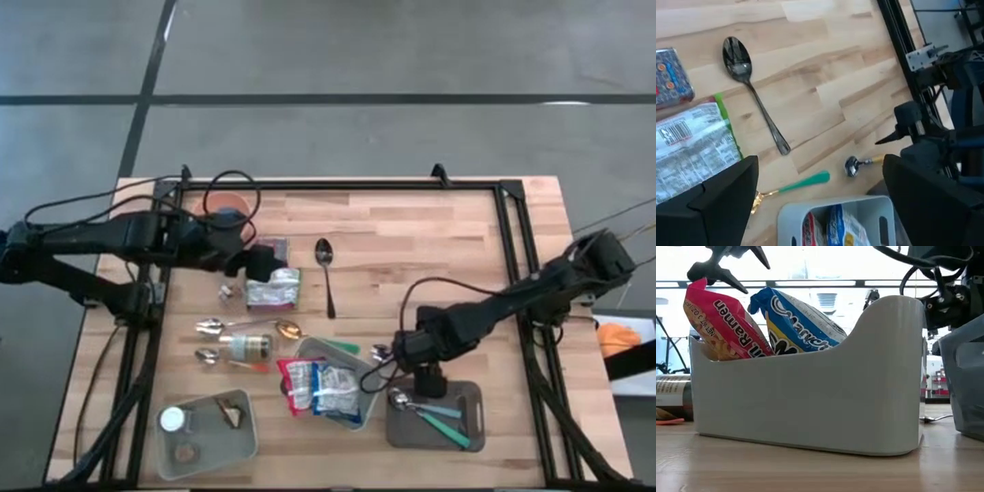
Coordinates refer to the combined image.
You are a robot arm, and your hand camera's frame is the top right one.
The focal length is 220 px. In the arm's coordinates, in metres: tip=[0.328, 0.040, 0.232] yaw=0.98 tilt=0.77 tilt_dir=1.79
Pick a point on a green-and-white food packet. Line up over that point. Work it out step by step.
Green-and-white food packet: pixel (673, 154)
Where the gripper would land: (718, 164)
Offset right in the image ≈ -0.052 m
Offset up in the image ≈ 0.011 m
Image right, in the arm's axes = (cos(yaw), sin(yaw)) = (cos(0.98), sin(0.98)) = (0.557, 0.830)
Image up, in the arm's axes = (-sin(yaw), cos(yaw)) = (-0.830, 0.557)
Move = offset right × image right + offset up × image up = -0.052 × (0.557, 0.830) + 0.011 × (-0.830, 0.557) = (-0.038, -0.037) m
Target = tip + move = (0.328, 0.040) + (-0.038, -0.037) = (0.290, 0.003) m
Length of the move = √((-0.038)² + (-0.037)²) = 0.053 m
Lined up already (within 0.02 m)? 0.053 ≥ 0.02, so no
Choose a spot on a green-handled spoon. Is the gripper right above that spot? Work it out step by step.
Green-handled spoon: pixel (803, 184)
Where the gripper would land: (718, 164)
Offset right in the image ≈ 0.153 m
Offset up in the image ≈ -0.035 m
Image right, in the arm's axes = (cos(yaw), sin(yaw)) = (cos(0.98), sin(0.98)) = (0.557, 0.830)
Image up, in the arm's axes = (-sin(yaw), cos(yaw)) = (-0.830, 0.557)
Move = offset right × image right + offset up × image up = 0.153 × (0.557, 0.830) + (-0.035) × (-0.830, 0.557) = (0.114, 0.107) m
Target = tip + move = (0.328, 0.040) + (0.114, 0.107) = (0.442, 0.147) m
Length of the move = √(0.114² + 0.107²) = 0.156 m
Lined up (within 0.02 m)? 0.156 ≥ 0.02, so no
